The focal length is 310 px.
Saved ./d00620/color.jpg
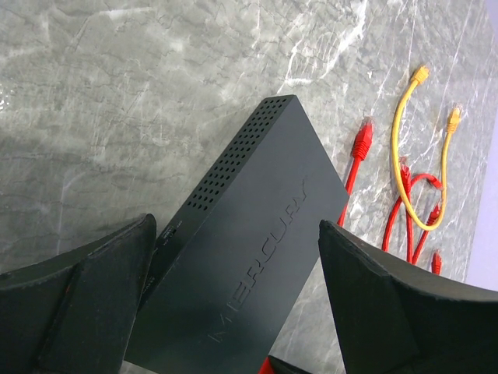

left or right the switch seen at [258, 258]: right
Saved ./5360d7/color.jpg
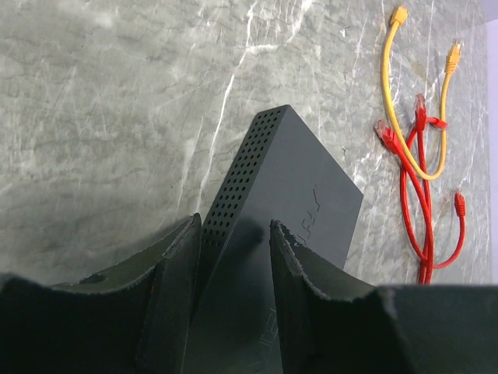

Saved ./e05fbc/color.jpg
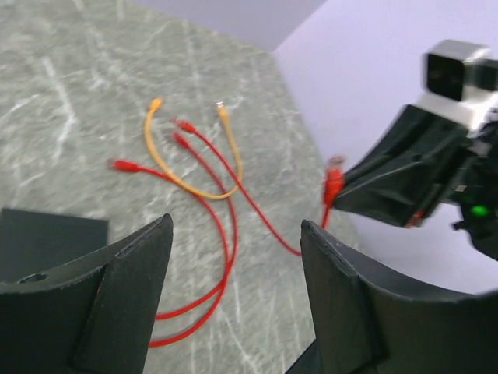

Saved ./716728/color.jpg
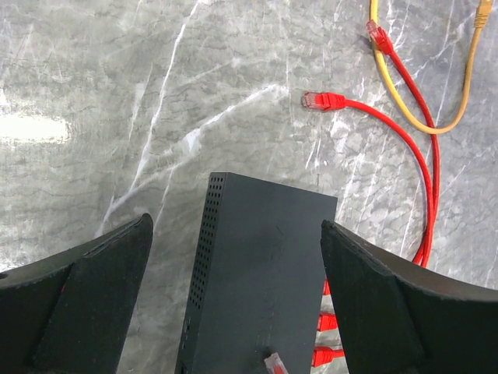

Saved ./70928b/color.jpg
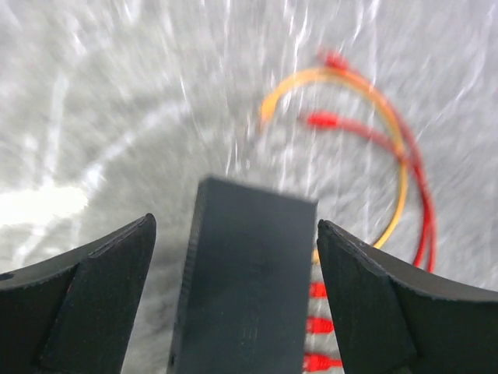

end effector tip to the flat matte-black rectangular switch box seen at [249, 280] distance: 9.0cm
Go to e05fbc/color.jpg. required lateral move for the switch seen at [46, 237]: left
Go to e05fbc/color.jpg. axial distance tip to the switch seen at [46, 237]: 6.8cm
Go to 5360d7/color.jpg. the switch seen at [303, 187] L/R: right
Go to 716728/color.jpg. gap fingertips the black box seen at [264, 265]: 6.7cm
